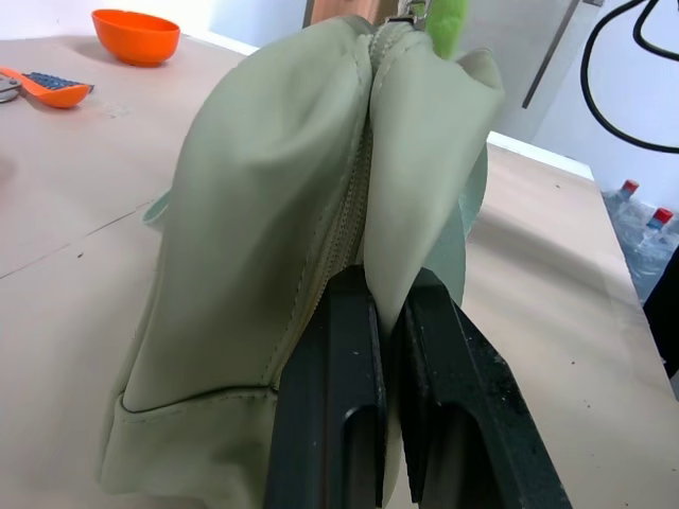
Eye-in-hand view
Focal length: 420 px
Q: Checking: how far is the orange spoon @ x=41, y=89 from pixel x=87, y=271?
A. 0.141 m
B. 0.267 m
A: B.
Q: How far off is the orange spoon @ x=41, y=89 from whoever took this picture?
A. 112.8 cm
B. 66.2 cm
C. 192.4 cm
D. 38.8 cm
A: D.
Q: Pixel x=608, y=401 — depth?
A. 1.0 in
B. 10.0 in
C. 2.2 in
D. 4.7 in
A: B.
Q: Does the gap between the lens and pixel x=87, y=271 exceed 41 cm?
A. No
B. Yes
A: A.
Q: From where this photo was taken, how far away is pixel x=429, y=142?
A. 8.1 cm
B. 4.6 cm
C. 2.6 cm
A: A.
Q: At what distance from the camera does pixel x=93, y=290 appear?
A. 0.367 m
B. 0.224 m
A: B.
